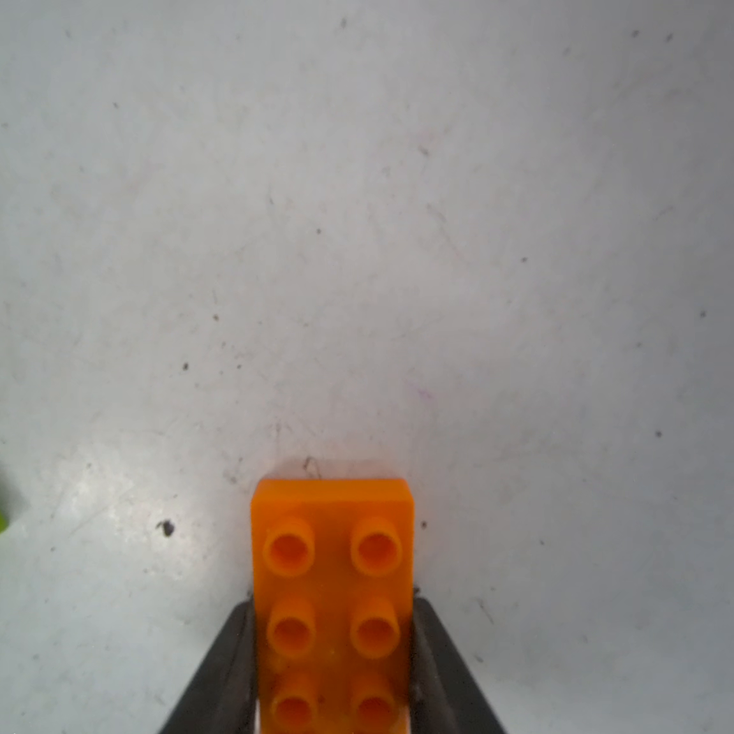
Up or down, going by the wrist camera, to point the end effector at the orange brick at <330, 562>? Answer: Up from the camera's view.
